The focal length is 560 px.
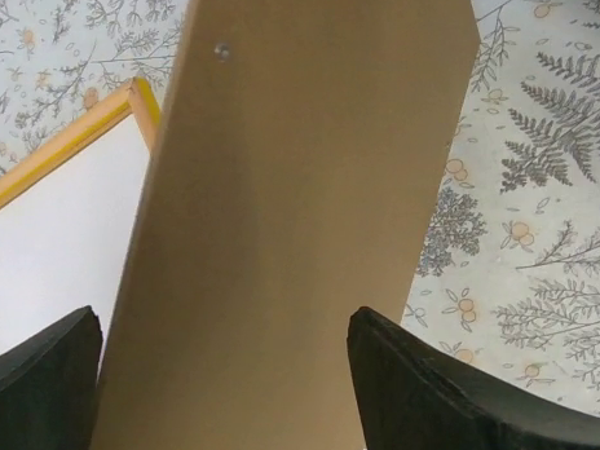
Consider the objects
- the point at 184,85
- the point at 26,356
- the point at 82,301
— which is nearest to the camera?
the point at 26,356

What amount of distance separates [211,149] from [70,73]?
0.446 meters

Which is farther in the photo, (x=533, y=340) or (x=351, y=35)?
(x=533, y=340)

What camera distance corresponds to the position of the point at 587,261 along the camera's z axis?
0.375 m

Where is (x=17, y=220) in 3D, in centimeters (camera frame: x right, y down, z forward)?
(-29.4, -0.5, 55.0)

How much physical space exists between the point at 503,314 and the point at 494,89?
150 mm

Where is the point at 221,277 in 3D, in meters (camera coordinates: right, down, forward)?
(-0.022, 0.014, 0.151)

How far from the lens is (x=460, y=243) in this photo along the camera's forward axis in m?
0.401

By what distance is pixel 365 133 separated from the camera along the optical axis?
0.221 meters

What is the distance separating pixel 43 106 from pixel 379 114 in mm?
424

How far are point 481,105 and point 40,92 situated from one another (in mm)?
406

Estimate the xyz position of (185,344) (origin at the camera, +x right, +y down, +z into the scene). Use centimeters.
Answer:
(-3.0, 3.1, 14.1)

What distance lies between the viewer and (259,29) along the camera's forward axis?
0.153 metres

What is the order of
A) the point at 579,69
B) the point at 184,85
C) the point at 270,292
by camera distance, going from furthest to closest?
the point at 579,69
the point at 270,292
the point at 184,85

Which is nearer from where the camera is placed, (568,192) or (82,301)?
(568,192)

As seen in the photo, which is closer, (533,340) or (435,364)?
(435,364)

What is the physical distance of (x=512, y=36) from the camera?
388 millimetres

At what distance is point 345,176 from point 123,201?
0.339 metres

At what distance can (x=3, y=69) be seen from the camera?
0.553 meters

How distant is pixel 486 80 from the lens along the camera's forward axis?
0.394 metres

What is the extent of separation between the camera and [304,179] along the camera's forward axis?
0.183 meters

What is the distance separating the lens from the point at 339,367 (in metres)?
0.226
